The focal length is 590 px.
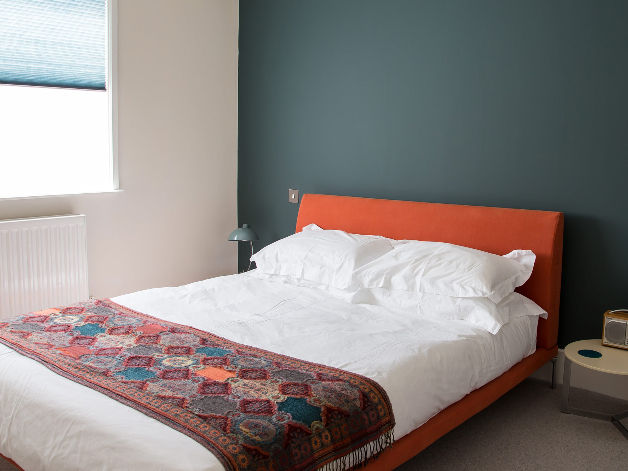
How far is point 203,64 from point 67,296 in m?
1.87

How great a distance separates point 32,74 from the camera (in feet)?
12.0

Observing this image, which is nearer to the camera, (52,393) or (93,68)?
(52,393)

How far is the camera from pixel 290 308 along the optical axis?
3.00 meters

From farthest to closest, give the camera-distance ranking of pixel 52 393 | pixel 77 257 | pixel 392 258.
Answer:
1. pixel 77 257
2. pixel 392 258
3. pixel 52 393

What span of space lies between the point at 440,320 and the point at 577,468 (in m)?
0.85

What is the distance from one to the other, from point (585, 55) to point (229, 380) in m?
2.37

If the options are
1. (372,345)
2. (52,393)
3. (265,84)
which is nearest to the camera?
(52,393)

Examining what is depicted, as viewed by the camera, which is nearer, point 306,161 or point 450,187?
point 450,187

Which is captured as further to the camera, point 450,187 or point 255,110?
point 255,110

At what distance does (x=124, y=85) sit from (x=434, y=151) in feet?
6.81

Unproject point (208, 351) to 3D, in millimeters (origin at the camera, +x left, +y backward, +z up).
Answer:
(405, -2387, -450)

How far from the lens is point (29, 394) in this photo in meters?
2.09

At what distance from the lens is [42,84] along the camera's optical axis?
3695mm

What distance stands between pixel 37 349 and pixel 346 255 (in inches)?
60.1

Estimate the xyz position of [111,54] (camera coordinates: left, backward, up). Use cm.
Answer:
(129, -391, 117)

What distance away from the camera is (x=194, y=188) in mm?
4516

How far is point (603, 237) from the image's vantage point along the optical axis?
117 inches

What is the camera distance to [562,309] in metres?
3.16

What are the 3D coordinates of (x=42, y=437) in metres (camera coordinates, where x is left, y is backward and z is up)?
(0.83, -1.97, -0.62)

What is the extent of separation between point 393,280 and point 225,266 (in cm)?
211

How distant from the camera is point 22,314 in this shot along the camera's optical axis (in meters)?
3.17

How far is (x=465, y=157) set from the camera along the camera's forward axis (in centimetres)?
345
